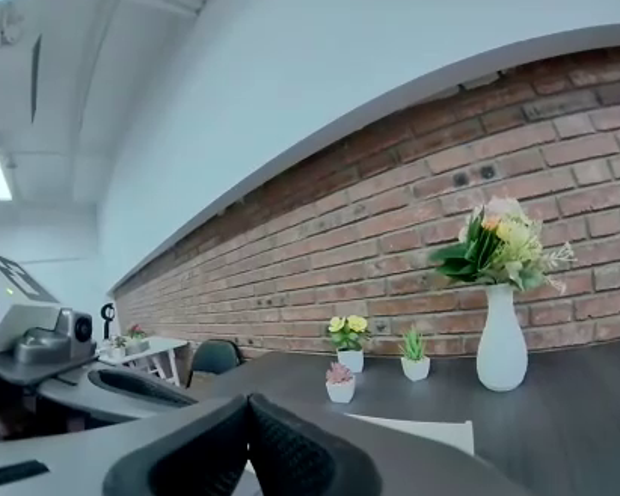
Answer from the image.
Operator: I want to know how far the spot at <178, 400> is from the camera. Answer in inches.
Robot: Looks like 4.3 in.
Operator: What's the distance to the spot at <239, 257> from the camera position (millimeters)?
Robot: The camera is 988 mm from the spot at <239, 257>.
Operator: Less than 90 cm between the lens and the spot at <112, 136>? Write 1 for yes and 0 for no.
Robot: 0
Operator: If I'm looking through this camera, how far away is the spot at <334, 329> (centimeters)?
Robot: The spot at <334, 329> sits about 57.6 cm away.
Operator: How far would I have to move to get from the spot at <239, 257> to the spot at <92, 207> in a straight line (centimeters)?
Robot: Just about 347.0 cm.
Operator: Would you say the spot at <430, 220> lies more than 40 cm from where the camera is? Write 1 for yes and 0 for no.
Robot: 1
